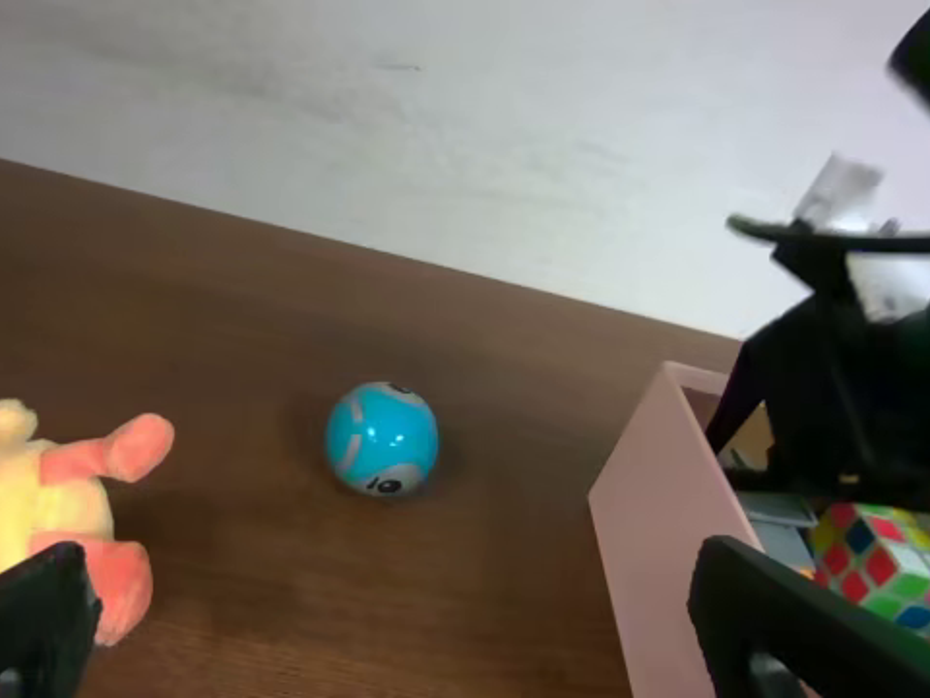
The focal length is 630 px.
What is the Euclidean distance from the gripper fingertips to the blue ball at pixel (x=382, y=443) in inches? Format: JSON
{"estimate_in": 8.5}
What is the Euclidean distance from the gripper fingertips to the colourful puzzle cube at pixel (x=894, y=561) in inches? Format: JSON
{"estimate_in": 13.0}
